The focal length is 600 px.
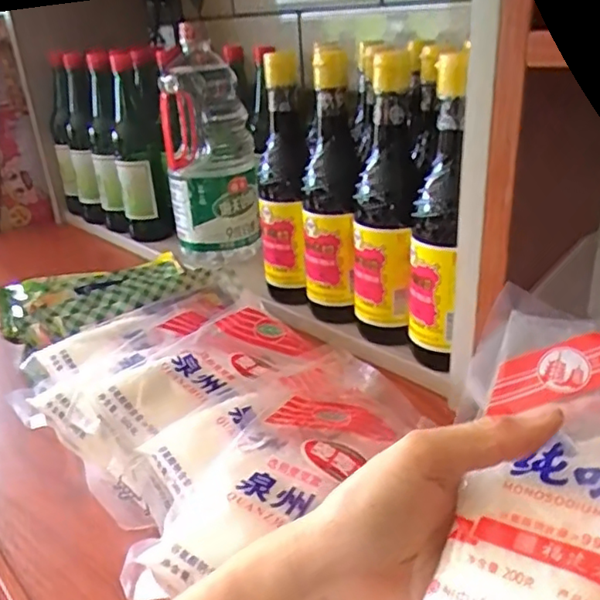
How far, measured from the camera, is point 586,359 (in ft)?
0.877

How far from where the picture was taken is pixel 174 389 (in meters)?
0.453

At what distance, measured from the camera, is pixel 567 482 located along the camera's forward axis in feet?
0.760

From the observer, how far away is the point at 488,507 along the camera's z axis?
234mm

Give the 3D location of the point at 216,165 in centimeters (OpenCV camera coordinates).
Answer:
(-11.0, -17.9, 79.2)

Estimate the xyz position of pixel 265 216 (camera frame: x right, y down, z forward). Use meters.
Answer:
(-0.038, -0.092, 0.652)

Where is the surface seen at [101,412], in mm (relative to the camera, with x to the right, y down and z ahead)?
(-144, 82, 434)

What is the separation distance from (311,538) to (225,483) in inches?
6.02

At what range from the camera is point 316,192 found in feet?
1.955

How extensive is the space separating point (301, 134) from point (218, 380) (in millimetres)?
297

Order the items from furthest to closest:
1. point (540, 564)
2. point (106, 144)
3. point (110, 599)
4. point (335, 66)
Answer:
point (106, 144) → point (335, 66) → point (110, 599) → point (540, 564)

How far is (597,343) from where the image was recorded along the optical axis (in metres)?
0.270

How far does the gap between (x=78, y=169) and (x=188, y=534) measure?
0.787m

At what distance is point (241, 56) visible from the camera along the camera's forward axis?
0.878 m

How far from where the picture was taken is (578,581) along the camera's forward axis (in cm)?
20.1

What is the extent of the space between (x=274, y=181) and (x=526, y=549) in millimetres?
500

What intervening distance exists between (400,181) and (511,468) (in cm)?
33.6

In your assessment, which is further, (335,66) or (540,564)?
(335,66)

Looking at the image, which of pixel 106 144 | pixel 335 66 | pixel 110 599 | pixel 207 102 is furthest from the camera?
pixel 106 144

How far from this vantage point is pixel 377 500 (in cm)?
22.6

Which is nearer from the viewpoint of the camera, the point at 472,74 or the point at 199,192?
the point at 472,74

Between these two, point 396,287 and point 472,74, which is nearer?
point 472,74

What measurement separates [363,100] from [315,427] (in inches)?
12.67
